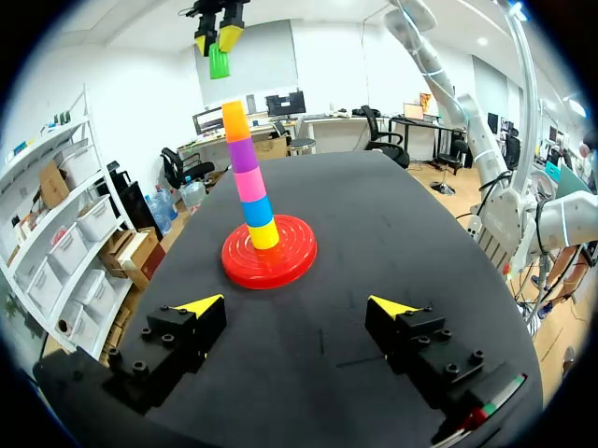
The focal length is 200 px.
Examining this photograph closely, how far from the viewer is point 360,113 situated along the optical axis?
2.596 m

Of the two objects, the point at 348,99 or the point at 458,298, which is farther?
the point at 348,99

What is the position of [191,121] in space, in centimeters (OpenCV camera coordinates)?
(-203.3, -185.7, 262.7)

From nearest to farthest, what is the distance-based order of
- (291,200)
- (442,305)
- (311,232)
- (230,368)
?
1. (230,368)
2. (442,305)
3. (311,232)
4. (291,200)

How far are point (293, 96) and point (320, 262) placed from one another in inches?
116.58

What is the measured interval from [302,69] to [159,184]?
9.330 ft

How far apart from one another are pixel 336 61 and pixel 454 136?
2.529 metres

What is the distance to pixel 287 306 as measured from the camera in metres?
0.259

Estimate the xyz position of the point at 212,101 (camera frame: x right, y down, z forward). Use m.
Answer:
(-1.754, -2.344, 2.769)

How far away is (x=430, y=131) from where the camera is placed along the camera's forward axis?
2.731m

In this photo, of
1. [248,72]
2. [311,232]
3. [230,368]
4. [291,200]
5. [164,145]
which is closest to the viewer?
[230,368]

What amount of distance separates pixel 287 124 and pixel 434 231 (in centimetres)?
252.8

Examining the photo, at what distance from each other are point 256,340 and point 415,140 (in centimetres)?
369.9

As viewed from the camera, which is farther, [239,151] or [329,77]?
[329,77]

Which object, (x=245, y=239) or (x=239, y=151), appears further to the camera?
(x=245, y=239)

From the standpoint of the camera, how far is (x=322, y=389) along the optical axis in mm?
157

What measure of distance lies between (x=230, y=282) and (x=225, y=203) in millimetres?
356

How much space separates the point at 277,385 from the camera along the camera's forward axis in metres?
0.164

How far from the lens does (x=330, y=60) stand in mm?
2368

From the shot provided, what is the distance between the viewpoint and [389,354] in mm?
78

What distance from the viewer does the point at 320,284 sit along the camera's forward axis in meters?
0.287

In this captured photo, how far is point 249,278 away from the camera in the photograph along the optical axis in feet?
0.924

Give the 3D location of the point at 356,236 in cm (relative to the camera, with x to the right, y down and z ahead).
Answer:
(9.4, 1.6, 37.0)
